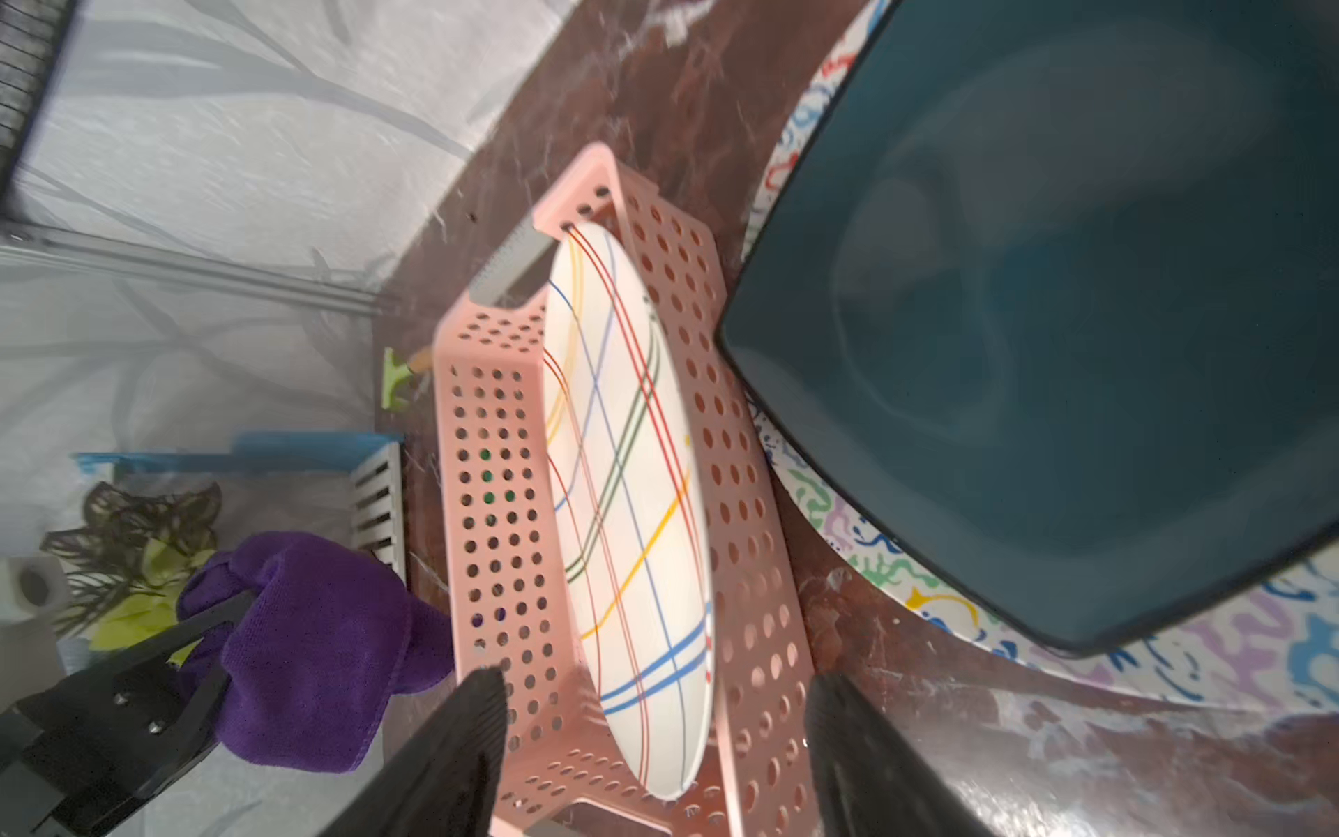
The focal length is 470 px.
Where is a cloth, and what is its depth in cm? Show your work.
Position in the image: (337, 643)
Opposite edges: (211, 558), (378, 724)
Span in pixels = sqrt((378 - 211)**2 + (724 - 558)**2) = 235 px
Actual span ~ 13.2 cm
Distance = focal length * actual span / span in pixels = 470 * 13.2 / 235 = 26.4 cm
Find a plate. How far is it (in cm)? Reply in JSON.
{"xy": [616, 420], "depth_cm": 21.7}
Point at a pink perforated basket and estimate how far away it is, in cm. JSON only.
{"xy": [588, 768], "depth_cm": 28.7}
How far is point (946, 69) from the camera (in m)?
0.169
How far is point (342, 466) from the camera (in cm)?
70.3
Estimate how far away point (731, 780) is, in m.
0.154
